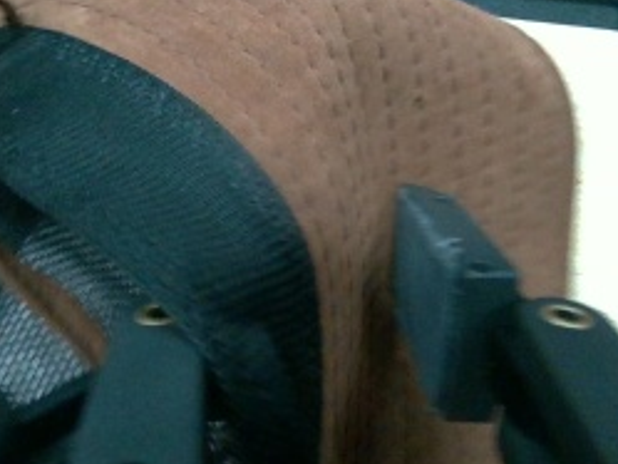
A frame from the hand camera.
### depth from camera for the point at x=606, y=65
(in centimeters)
The depth is 41.1 cm.

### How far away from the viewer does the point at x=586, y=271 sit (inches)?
11.5 in from the camera.

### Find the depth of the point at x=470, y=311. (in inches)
Its depth is about 3.0 in.

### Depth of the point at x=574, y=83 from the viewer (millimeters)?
398 mm, roughly.

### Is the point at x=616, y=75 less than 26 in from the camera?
Yes

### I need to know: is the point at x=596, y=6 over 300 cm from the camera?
No

